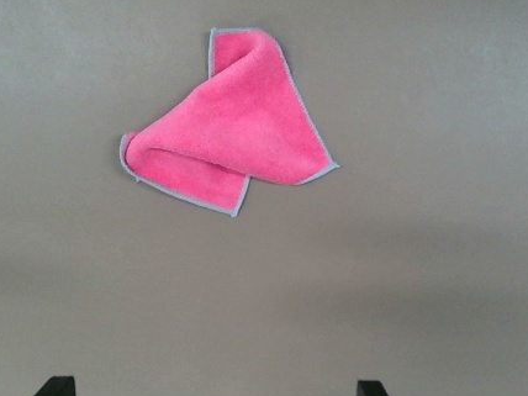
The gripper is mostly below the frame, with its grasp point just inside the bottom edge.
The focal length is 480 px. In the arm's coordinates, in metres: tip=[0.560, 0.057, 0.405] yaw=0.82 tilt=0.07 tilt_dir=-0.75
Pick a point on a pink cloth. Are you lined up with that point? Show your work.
Pink cloth: at (242, 126)
Spot straight below the gripper: (239, 202)
Offset right in the image: about 0.005 m
Offset up in the image: about 0.088 m
Image right, in the arm's axes = (cos(yaw), sin(yaw)) = (cos(0.82), sin(0.82)) = (0.682, 0.731)
Image up, in the arm's axes = (-sin(yaw), cos(yaw)) = (-0.731, 0.682)
Move = offset right * image right + offset up * image up = 0.005 * (0.682, 0.731) + 0.088 * (-0.731, 0.682) = (-0.061, 0.064) m
New position = tip + move = (0.560, 0.057) + (-0.061, 0.064) = (0.499, 0.121) m
Length of the move = sqrt((-0.061)^2 + 0.064^2) = 0.088 m
Lined up (within 0.02 m)? 0.088 >= 0.02, so no
